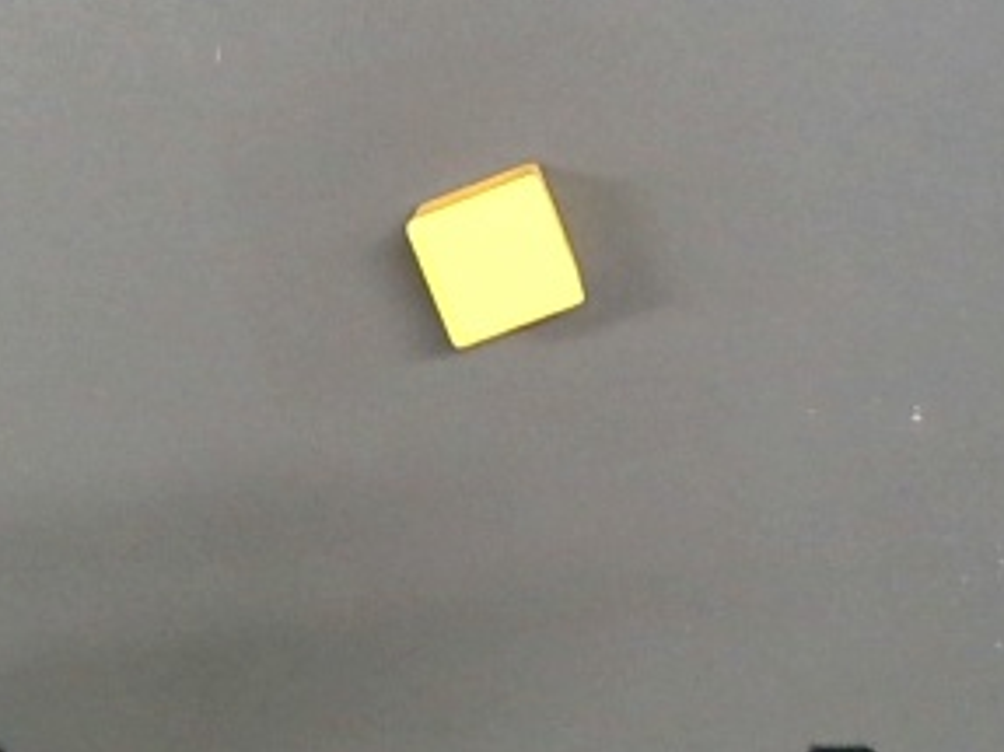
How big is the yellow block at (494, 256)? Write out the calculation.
Actual span ≈ 5.1 cm
Edges: (426, 283), (560, 231)
Span in pixels = √((560 - 426)² + (283 - 231)²) = 144 px
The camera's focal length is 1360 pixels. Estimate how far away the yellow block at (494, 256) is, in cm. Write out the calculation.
Depth = focal length × actual span / span in pixels = 1360 × 5.1 / 144 = 48.2 cm
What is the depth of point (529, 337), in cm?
54.3
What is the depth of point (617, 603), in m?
0.562
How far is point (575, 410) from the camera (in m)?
0.548
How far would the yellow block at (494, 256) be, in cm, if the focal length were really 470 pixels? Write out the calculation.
Depth = focal length × actual span / span in pixels = 470 × 5.1 / 144 = 16.6 cm
